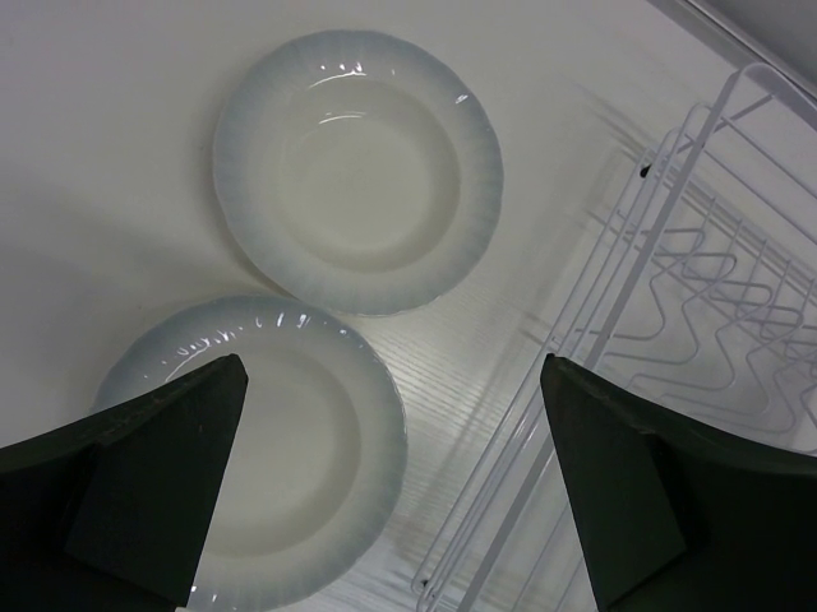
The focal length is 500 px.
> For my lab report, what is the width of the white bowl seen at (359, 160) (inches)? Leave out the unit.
7.2
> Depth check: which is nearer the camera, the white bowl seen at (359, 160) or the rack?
white bowl
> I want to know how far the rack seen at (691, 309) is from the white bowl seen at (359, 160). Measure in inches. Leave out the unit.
11.6
